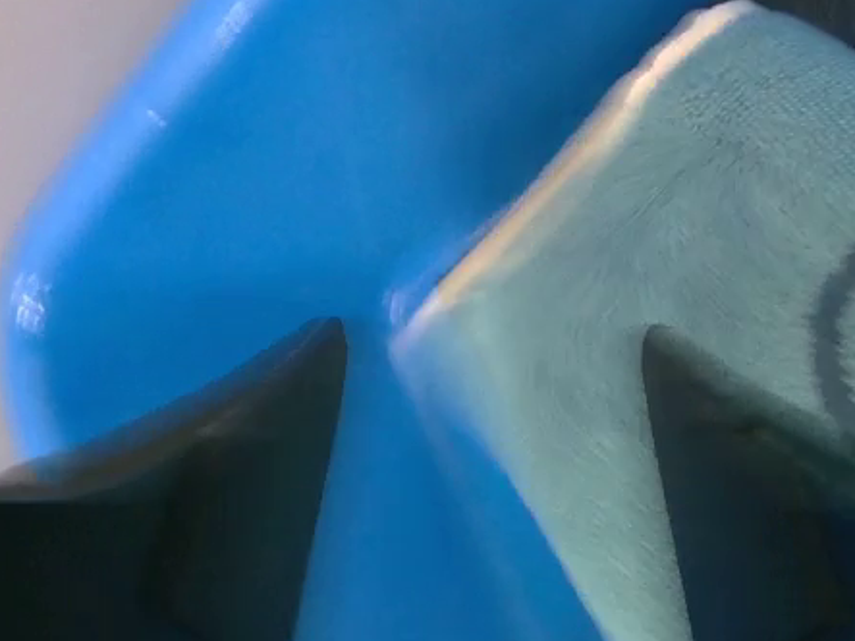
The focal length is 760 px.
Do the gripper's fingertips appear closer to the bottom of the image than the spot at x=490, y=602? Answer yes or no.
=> no
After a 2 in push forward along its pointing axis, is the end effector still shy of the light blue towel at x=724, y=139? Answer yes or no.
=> no
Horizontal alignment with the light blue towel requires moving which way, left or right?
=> right
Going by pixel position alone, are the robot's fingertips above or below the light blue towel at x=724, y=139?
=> below
